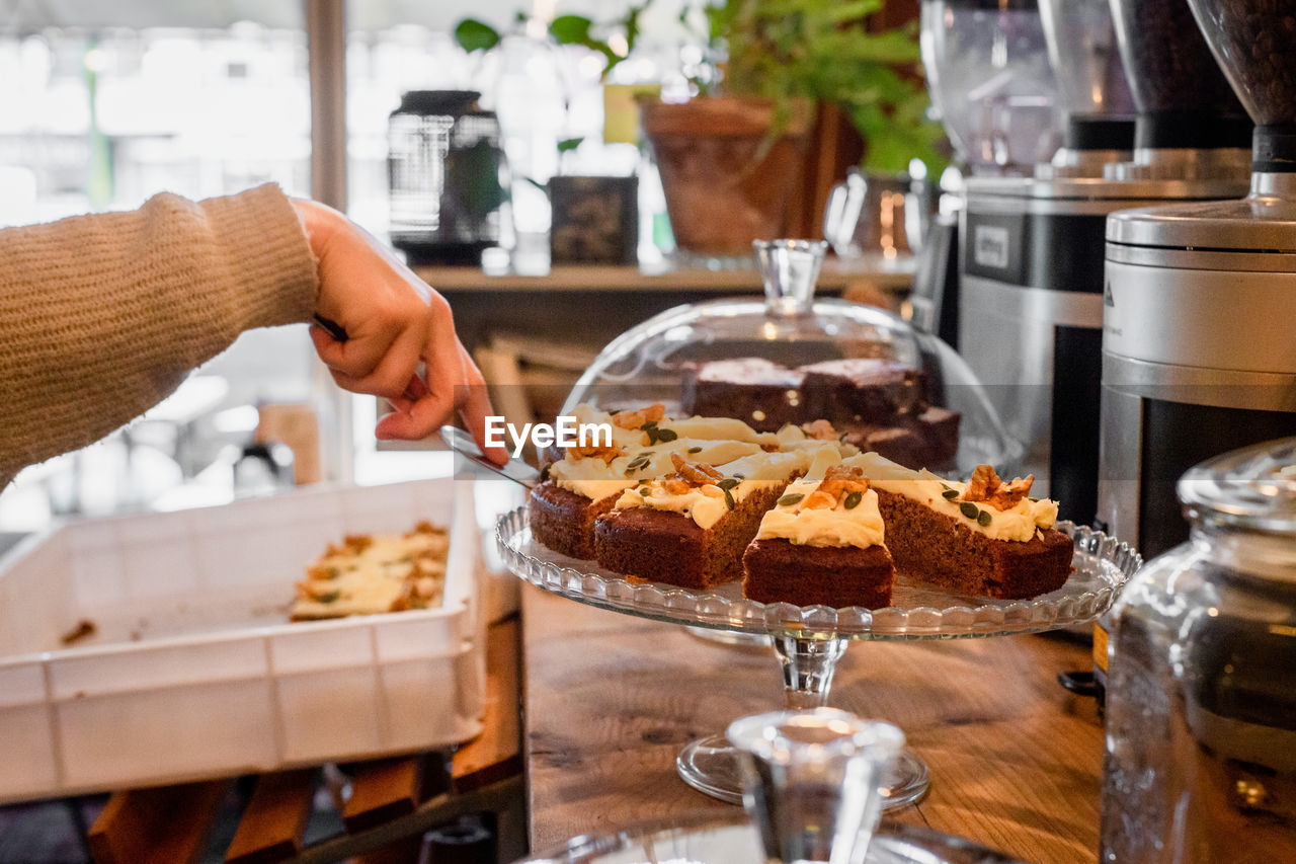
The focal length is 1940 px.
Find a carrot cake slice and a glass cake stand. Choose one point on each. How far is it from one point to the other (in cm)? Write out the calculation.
Carrot cake slice: pixel (695, 518), depth ≈ 97.4 cm
Glass cake stand: pixel (822, 631), depth ≈ 89.8 cm
Offset in the image plane ≈ 7.5 cm
Depth offset = 97.4 - 89.8 = 7.6 cm
Distance = √(offset in the image plane² + depth offset²) = √(7.5² + 7.6²) = 10.7 cm
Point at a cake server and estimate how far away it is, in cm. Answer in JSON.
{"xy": [481, 460], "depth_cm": 107.8}
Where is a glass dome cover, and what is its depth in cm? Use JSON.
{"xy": [804, 373], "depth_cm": 117.5}
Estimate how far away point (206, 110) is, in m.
2.188
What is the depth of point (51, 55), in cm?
215.3
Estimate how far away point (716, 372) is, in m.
1.180
